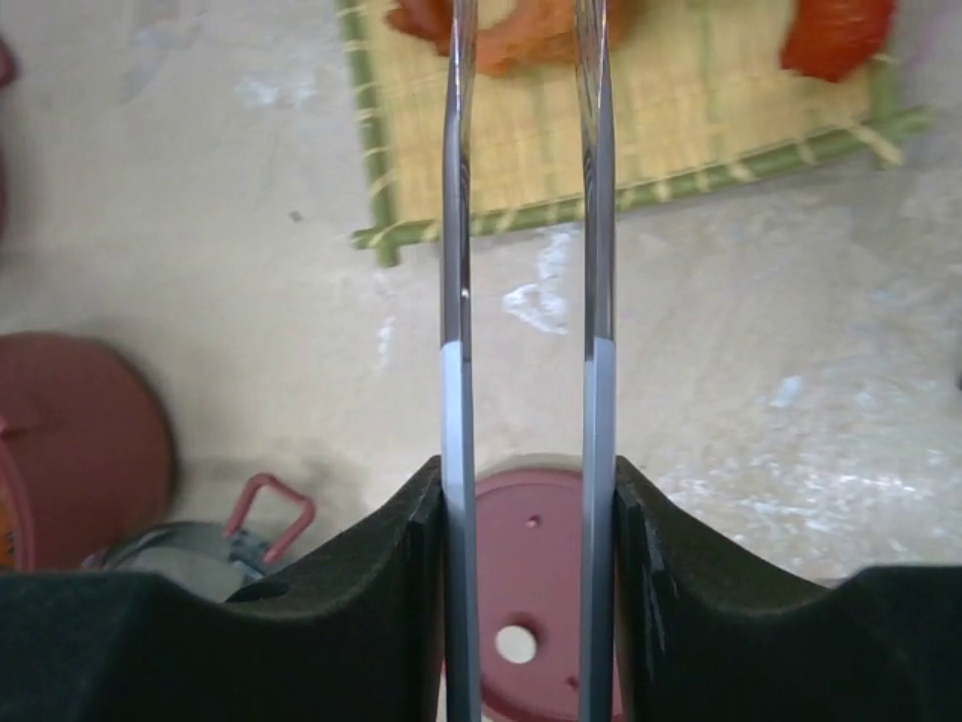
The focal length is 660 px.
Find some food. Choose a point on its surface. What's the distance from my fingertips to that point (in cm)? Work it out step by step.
Where the fingertips would meet: at (529, 486), depth ≈ 14.8 cm
Food: at (837, 33), depth ≈ 21.2 cm
Forward = object depth - fingertip depth = 21.2 - 14.8 = 6.4 cm
Right of the fingertips ≈ 10.0 cm
Down from the fingertips ≈ -13.6 cm
Total distance = √(forward² + right² + down²) = √(6.4² + 10.0² + (-13.6)²) = 18.1 cm
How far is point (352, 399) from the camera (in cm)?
33.7
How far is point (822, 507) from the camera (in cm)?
27.8
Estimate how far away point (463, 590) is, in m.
0.114
